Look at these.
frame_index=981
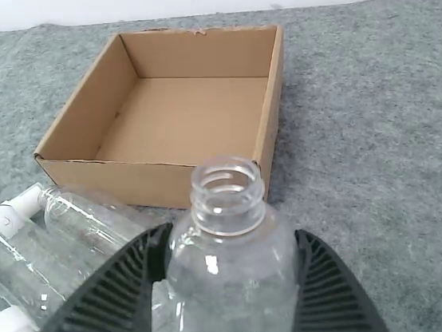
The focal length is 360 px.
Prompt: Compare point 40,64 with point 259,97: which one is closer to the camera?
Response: Point 259,97

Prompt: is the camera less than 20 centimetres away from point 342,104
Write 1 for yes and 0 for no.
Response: 0

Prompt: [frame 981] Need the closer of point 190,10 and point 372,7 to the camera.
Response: Point 372,7

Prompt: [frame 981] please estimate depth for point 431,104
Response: 28.2 centimetres

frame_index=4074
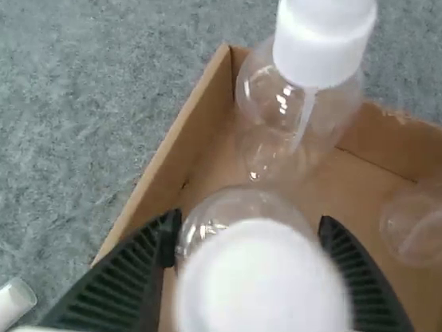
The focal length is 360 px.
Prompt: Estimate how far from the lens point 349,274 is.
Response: 10.3 centimetres

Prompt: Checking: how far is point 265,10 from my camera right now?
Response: 25.5 centimetres

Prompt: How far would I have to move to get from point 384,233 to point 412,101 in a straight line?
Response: 8.9 centimetres

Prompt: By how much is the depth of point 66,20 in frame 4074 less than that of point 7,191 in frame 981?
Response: 5.5 centimetres

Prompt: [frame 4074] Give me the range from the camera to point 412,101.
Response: 23.0 centimetres

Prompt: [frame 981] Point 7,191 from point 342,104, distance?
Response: 29.2 centimetres

